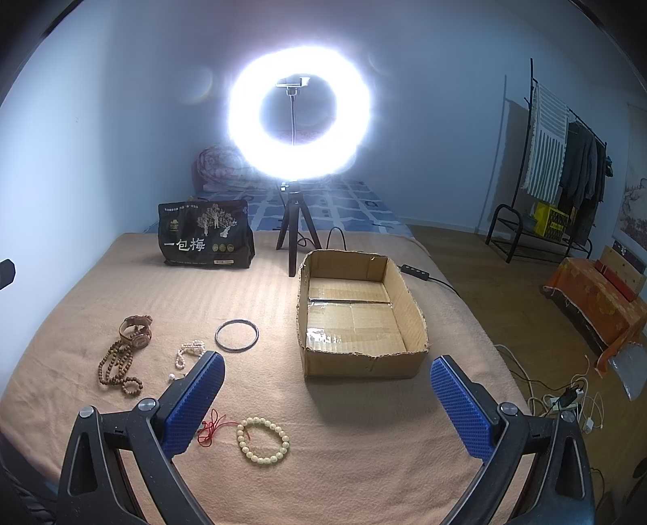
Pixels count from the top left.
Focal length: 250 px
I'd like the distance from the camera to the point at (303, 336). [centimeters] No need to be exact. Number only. 33
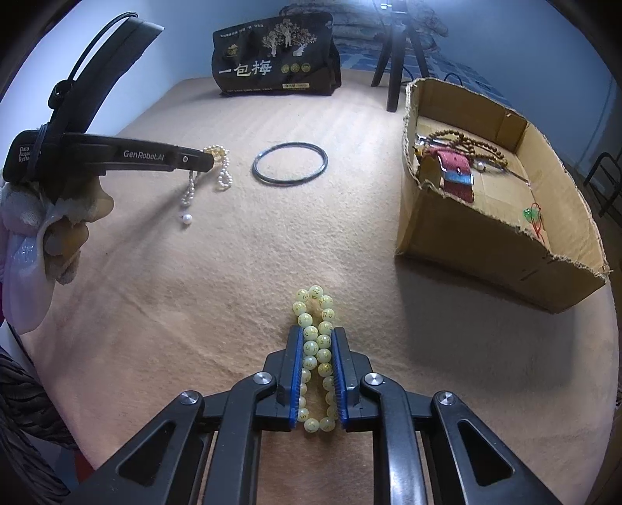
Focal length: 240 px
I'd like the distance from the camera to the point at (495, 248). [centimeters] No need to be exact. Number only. 10
